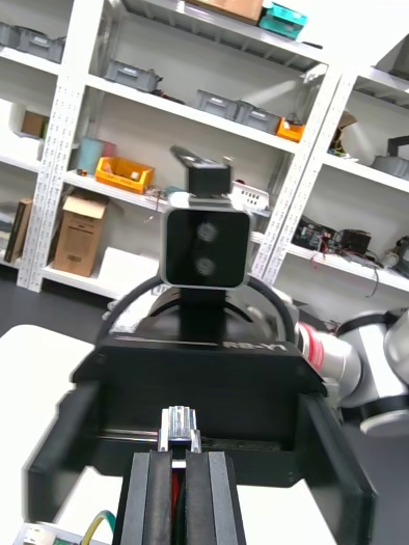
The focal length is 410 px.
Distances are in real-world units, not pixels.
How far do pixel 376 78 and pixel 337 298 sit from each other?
1.416 m

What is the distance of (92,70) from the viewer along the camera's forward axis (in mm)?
2275

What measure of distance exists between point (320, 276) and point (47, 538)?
269.7 cm

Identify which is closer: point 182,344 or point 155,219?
point 182,344

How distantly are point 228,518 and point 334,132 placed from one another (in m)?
2.515

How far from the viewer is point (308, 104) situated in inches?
95.66

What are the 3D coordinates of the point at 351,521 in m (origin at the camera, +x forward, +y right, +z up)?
(0.137, 0.050, -0.084)

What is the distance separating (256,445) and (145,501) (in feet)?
0.388

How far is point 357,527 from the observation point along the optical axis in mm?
136

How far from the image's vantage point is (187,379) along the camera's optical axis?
0.627ft

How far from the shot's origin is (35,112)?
2.547m

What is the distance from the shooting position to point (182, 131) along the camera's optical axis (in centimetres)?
262.6

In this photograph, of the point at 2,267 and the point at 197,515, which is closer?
the point at 197,515

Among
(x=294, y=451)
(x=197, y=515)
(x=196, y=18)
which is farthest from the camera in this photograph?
(x=196, y=18)

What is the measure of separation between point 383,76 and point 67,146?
1775 mm

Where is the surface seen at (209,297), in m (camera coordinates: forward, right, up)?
(0.230, 0.002, -0.014)

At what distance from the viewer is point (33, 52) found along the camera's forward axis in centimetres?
221.1

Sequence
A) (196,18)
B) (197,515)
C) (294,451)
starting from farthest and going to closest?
(196,18) → (294,451) → (197,515)

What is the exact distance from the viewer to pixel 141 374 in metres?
0.192

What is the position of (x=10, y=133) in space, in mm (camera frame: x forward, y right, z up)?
(2396, -1158, 833)

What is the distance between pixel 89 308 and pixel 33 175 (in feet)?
3.123

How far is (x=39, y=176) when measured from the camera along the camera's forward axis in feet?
7.699

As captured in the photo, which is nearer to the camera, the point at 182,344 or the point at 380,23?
the point at 182,344
